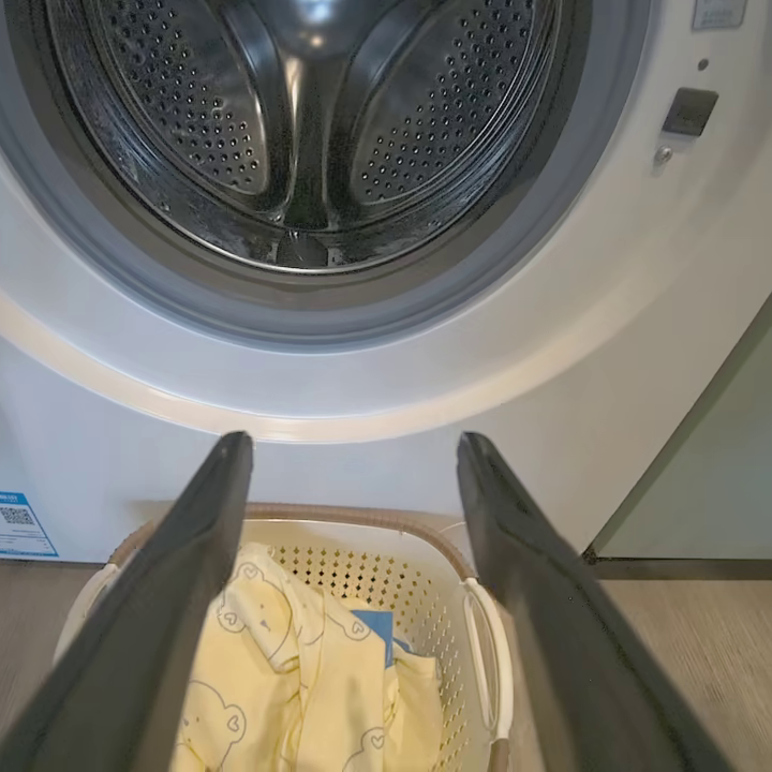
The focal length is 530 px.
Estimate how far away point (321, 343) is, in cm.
37.1
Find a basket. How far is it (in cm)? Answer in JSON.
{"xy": [361, 553], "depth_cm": 48.2}
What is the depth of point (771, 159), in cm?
26.8
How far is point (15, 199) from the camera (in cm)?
29.8
